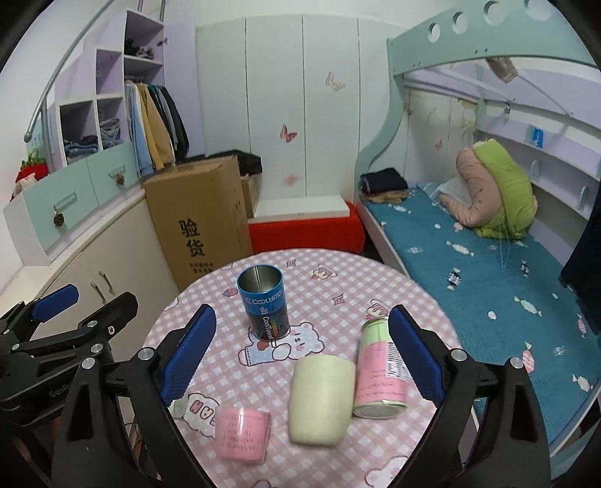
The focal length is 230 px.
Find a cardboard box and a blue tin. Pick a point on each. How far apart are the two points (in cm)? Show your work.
Cardboard box: pixel (249, 182), depth ≈ 141.3 cm
Blue tin: pixel (259, 283), depth ≈ 34.2 cm
Difference across the image ≈ 52.3 cm
Depth difference = 141.3 − 34.2 = 107.1 cm
Straight-line distance = √(difference across the image² + depth difference²) = √(52.3² + 107.1²) = 119.2 cm
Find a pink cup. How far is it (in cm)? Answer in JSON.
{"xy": [240, 429], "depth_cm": 18.6}
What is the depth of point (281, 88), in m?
1.340
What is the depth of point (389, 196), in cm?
147.8
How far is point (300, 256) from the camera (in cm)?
56.1
